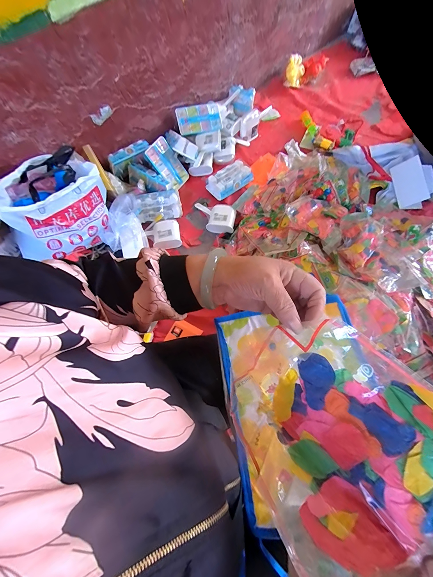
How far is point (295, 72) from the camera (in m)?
1.185
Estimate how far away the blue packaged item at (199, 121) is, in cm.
100.3
